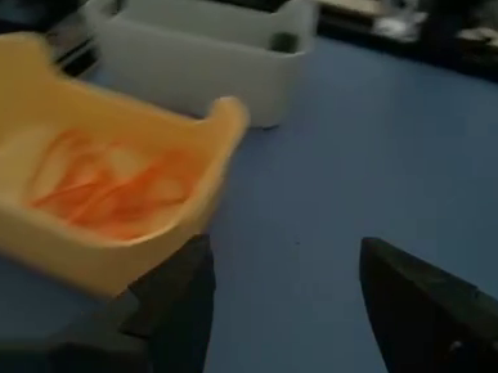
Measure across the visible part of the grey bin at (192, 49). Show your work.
Actual size ~ 18.5 cm
Edges: (87, 22), (300, 66)
Size in pixels = sqrt((300 - 87)**2 + (66 - 22)**2) = 217 px
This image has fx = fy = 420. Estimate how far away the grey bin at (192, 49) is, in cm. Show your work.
Depth = focal length * actual size / size in pixels = 420 * 18.5 / 217 = 35.8 cm
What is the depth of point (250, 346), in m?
0.25
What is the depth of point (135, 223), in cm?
29.0
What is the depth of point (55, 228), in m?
0.20
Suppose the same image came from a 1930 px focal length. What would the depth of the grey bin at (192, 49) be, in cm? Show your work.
Depth = focal length * actual size / size in pixels = 1930 * 18.5 / 217 = 164.5 cm
